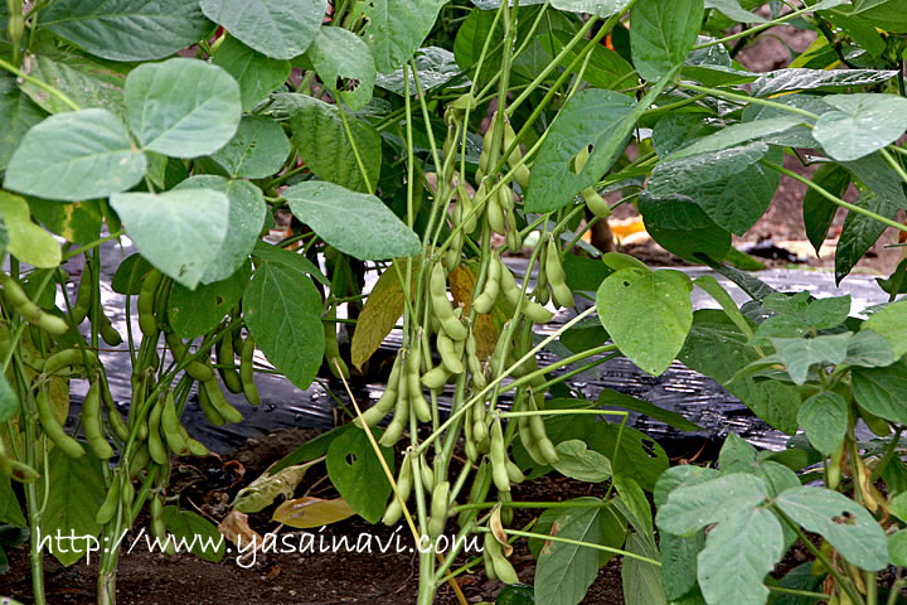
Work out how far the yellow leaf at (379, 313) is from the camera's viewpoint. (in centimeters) I'd estimate 99.8cm.
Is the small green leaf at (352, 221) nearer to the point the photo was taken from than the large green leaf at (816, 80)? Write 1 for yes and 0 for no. 1
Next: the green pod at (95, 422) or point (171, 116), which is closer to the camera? Point (171, 116) is the nearer one.
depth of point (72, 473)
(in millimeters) Somewhere near 1007mm.
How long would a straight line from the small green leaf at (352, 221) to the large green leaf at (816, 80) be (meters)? approx 0.338m
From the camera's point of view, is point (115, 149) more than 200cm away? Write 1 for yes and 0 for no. 0
